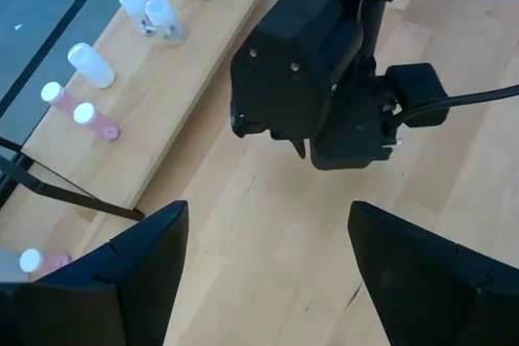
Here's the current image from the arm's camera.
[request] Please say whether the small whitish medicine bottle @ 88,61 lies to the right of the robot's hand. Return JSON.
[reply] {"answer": false}
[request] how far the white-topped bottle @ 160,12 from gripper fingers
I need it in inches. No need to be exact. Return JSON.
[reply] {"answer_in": 15}
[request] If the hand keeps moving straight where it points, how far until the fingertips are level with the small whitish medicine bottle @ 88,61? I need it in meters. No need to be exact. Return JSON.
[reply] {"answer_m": 0.35}
